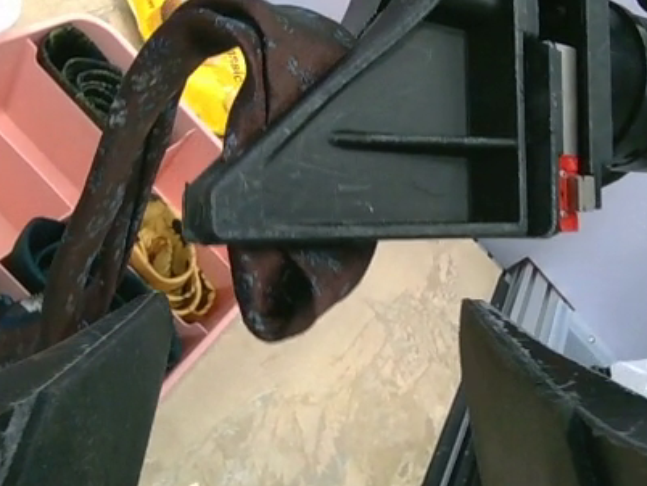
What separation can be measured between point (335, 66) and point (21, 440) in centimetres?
9.9

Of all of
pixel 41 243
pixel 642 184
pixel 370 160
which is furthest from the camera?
pixel 642 184

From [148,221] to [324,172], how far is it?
30.7 cm

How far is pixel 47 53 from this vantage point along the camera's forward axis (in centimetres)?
43.1

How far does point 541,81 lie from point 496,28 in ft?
0.060

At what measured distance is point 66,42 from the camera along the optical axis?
44.2cm

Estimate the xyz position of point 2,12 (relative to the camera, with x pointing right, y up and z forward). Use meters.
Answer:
(-0.200, 0.144, 0.386)

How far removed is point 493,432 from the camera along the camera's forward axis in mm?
117

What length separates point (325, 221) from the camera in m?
0.142

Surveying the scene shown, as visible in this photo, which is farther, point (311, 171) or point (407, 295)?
point (407, 295)

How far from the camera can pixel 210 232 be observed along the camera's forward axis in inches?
5.14

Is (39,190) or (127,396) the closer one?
(127,396)

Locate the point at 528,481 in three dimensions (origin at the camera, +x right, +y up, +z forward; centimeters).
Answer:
(3.1, -3.6, 9.6)

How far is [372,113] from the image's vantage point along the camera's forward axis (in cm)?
14.9

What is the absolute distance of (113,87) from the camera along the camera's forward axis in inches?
18.41

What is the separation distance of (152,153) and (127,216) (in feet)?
0.060

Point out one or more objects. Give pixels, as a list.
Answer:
- tie [145,135]

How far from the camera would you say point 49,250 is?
1.225 feet
